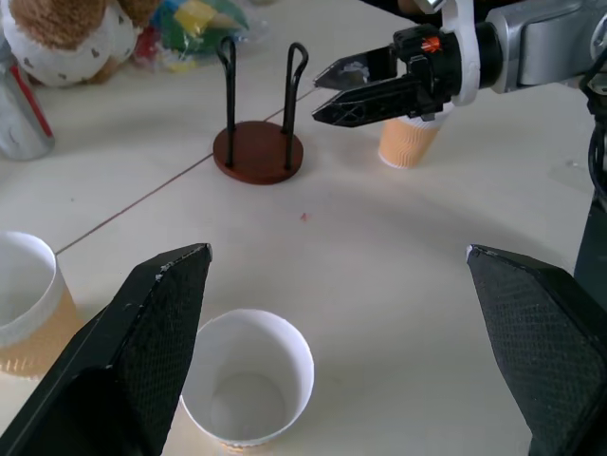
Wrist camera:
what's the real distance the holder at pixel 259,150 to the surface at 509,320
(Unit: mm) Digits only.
361
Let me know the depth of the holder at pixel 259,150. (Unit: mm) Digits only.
414
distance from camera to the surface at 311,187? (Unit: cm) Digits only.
40.4
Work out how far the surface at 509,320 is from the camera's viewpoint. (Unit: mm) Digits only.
81
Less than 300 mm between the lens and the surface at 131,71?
No
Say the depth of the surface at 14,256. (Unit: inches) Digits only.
8.9
